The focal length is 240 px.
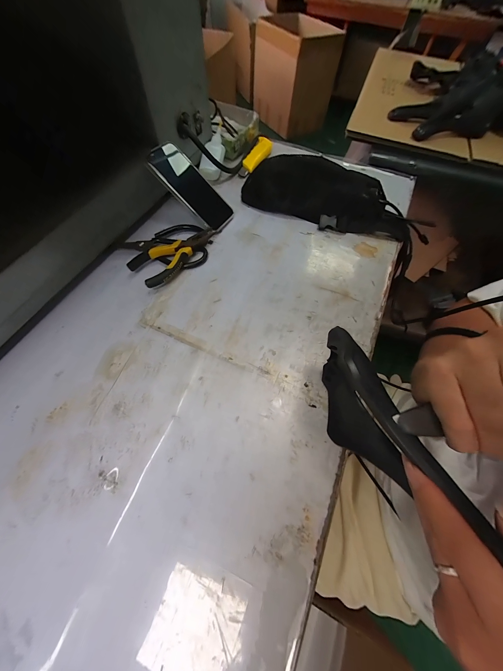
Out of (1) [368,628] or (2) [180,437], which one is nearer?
(2) [180,437]

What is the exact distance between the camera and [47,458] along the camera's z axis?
0.903 ft

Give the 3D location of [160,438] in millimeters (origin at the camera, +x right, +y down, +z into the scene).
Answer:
(-111, 125, 288)

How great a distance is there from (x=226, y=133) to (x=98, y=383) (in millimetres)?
631

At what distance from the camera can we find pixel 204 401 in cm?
31.0

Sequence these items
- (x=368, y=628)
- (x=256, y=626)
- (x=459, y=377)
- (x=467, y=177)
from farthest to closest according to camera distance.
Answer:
(x=467, y=177) → (x=368, y=628) → (x=256, y=626) → (x=459, y=377)

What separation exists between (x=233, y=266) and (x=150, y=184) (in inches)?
8.20

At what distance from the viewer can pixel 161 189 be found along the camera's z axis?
42.5 centimetres

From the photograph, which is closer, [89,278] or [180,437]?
[180,437]

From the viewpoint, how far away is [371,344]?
1.162 ft

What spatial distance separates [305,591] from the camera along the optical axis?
0.751ft

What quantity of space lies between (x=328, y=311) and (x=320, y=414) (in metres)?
0.16

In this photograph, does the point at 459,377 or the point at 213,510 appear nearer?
the point at 459,377

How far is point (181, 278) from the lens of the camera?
40.6 centimetres

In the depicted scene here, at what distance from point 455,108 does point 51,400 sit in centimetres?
107.6

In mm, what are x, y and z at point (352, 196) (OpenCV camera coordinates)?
(191, -263, 450)

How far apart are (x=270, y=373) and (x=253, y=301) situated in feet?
0.40

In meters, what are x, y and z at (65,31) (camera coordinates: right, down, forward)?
(-0.240, -0.392, 0.306)

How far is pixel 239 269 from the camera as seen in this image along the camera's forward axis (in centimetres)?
41.5

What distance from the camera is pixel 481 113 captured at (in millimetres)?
624

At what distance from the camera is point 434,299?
112.5 centimetres

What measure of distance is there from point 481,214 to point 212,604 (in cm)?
96.6

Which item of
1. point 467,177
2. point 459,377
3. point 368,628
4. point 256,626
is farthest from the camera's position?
point 467,177
